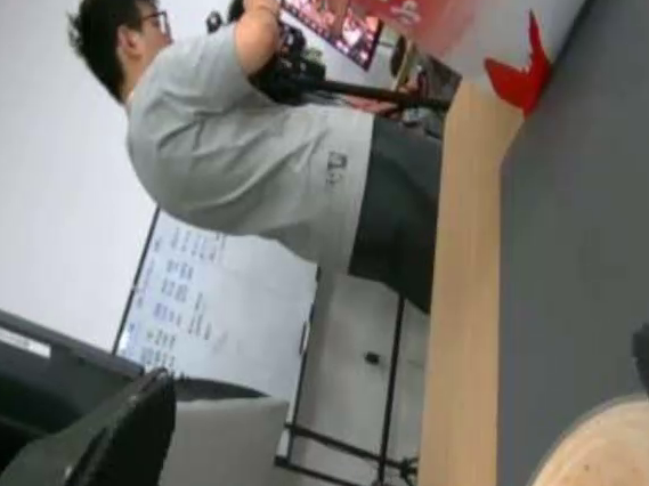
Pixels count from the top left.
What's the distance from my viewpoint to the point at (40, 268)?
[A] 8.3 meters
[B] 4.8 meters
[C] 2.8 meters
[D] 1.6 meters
C
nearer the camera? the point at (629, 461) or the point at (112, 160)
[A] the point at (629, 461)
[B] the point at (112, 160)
A
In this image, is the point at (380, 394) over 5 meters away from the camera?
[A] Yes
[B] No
B
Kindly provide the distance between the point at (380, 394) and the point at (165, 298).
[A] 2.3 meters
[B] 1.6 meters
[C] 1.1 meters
C
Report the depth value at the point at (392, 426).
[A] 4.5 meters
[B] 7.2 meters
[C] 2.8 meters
C
